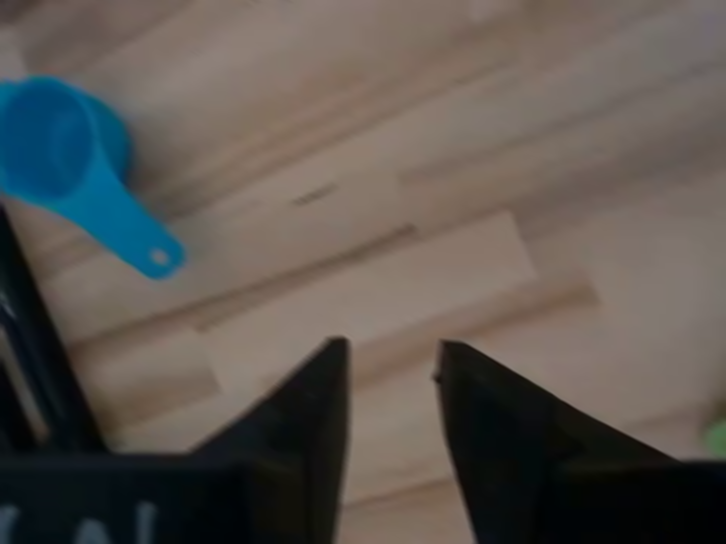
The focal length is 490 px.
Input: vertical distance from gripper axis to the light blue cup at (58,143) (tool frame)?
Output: 1.2 in up
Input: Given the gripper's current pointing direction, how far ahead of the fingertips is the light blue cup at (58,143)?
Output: 8.7 in
